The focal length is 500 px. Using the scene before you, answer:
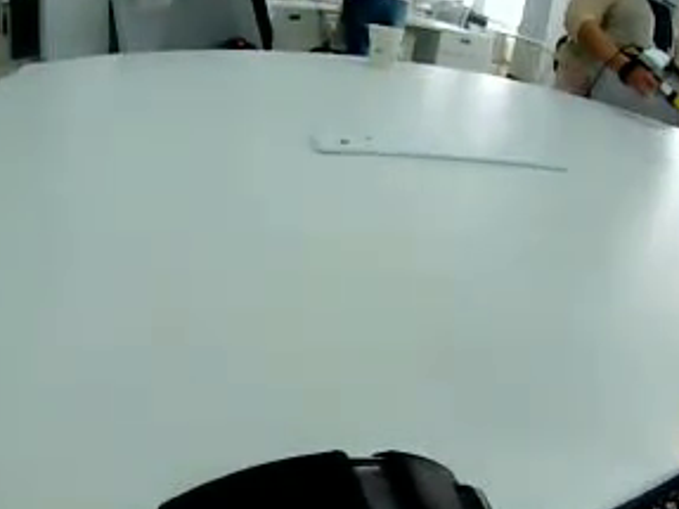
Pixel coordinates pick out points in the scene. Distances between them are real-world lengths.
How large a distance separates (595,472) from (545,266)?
0.182 meters

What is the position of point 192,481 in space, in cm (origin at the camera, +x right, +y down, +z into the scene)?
(-5.4, 8.1, 16.3)

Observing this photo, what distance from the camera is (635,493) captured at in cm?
17.9

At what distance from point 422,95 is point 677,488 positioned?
70.0 cm

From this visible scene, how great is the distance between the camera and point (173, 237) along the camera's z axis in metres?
0.305

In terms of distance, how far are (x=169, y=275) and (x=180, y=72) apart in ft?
1.939

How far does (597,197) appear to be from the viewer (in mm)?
506

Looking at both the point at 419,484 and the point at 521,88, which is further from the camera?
the point at 521,88

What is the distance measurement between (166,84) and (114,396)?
0.594 meters

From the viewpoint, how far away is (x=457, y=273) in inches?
12.45

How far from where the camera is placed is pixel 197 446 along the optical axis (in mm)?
178

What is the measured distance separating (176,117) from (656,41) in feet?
4.520

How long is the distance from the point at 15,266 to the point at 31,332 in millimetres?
70

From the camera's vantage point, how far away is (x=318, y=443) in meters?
0.188

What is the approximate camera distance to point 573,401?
0.227 m

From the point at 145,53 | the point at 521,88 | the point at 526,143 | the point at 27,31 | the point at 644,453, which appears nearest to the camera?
the point at 644,453

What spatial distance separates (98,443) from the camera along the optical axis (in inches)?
6.64

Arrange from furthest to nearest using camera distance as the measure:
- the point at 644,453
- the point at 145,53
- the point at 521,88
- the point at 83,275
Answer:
the point at 521,88 → the point at 145,53 → the point at 83,275 → the point at 644,453

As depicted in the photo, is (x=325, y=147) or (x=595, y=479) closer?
(x=595, y=479)

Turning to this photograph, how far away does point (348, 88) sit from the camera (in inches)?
29.20

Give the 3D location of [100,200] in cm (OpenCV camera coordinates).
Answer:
(-17.5, -4.4, 34.0)

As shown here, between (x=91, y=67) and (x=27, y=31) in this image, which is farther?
(x=27, y=31)

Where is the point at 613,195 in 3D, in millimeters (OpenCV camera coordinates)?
(324, -79, 531)
